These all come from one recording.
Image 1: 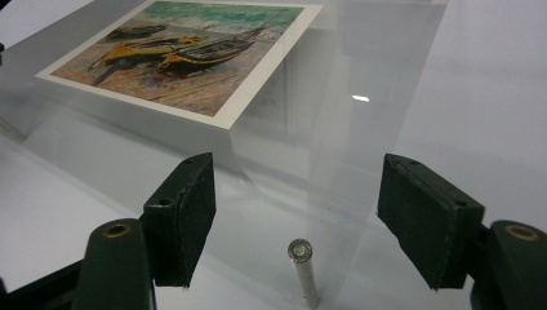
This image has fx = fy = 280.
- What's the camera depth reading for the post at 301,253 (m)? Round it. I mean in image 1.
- 0.09 m.
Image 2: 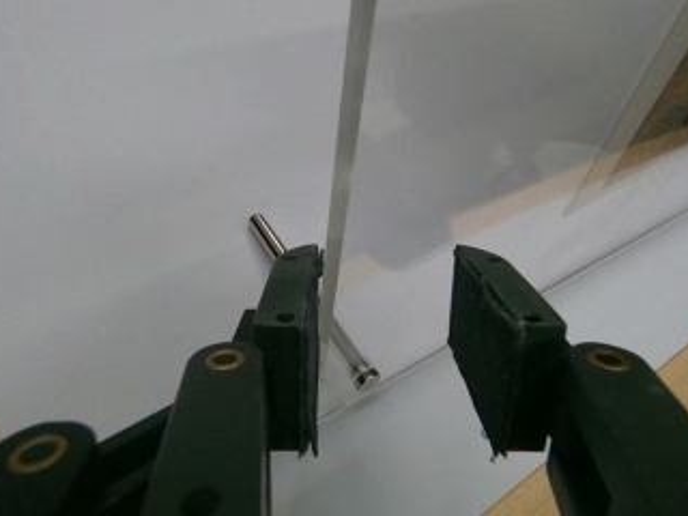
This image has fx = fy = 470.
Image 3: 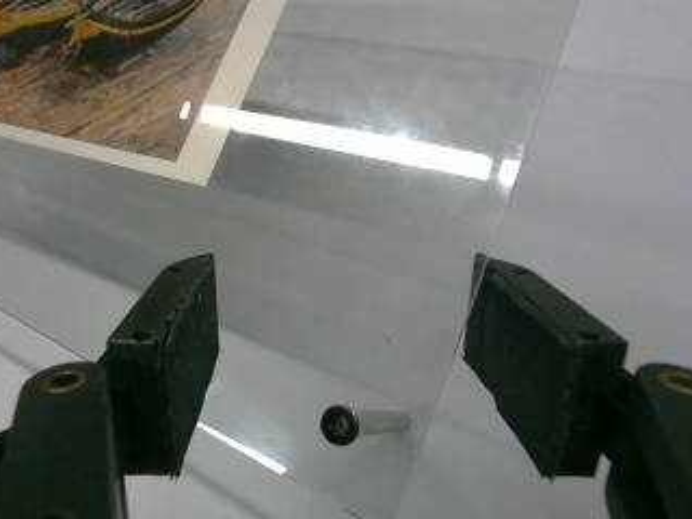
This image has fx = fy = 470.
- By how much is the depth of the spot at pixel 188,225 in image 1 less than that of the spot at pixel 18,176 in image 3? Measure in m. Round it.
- 0.18 m.
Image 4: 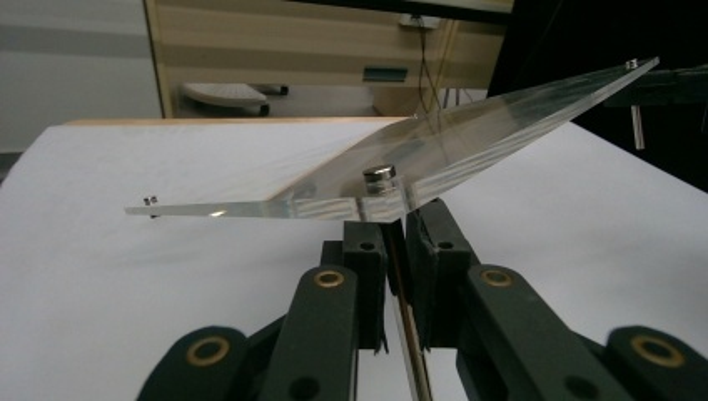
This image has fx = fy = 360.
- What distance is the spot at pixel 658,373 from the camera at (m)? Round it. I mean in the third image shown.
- 0.07 m.
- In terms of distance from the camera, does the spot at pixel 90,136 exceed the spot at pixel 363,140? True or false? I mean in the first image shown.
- True.
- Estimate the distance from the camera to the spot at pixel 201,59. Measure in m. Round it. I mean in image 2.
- 0.20 m.
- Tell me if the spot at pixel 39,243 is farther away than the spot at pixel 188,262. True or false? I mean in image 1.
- True.
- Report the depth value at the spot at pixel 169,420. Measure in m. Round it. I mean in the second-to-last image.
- 0.07 m.
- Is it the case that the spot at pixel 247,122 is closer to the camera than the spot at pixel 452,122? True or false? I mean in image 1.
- False.
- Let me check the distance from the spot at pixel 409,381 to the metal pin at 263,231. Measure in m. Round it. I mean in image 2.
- 0.07 m.
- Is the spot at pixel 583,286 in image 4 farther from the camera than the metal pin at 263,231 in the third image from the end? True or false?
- True.
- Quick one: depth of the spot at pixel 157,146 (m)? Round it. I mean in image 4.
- 0.39 m.
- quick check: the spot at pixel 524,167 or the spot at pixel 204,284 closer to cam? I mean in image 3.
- The spot at pixel 204,284.
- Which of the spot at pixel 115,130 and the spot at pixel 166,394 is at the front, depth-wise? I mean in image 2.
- The spot at pixel 166,394.
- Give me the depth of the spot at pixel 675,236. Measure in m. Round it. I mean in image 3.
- 0.18 m.
